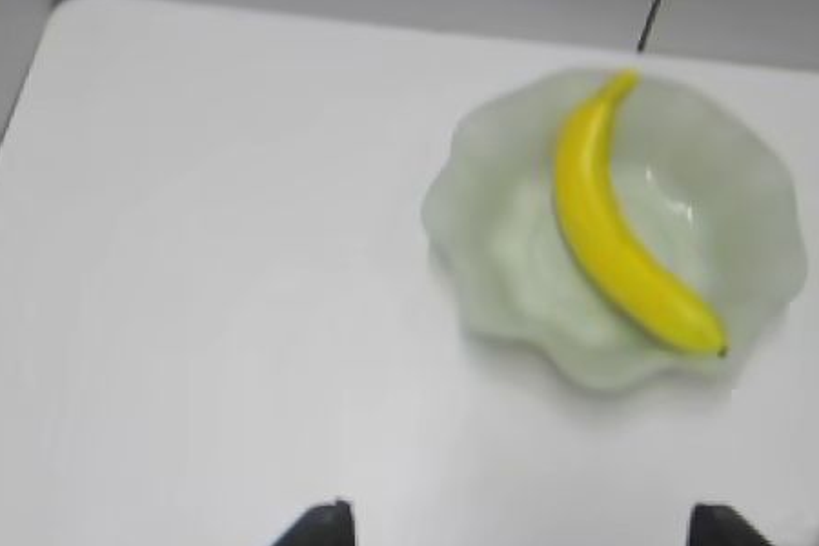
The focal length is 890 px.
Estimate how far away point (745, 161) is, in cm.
53.7
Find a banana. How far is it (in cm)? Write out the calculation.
Pixel: (650, 295)
Endpoints: (582, 103), (664, 341)
Span in pixels = sqrt((664 - 582)^2 + (341 - 103)^2) = 252 px
True span ≈ 15.4 cm
Depth = focal length * true span / span in pixels = 890 * 15.4 / 252 = 54.4 cm
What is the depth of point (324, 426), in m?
0.498
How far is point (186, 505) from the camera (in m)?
0.476
